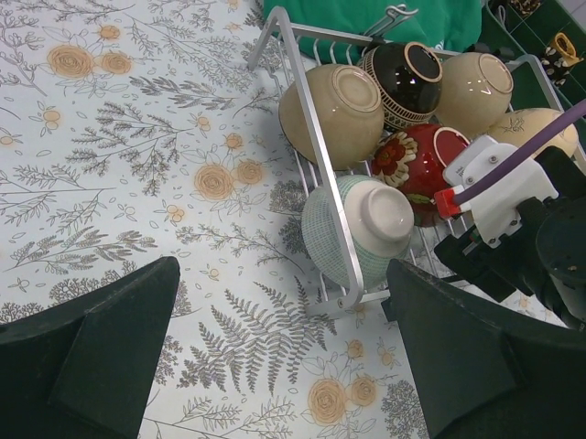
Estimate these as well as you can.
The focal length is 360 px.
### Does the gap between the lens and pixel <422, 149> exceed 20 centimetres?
yes

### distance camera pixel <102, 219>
approx. 31.1 centimetres

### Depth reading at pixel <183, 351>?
approx. 30.1 centimetres

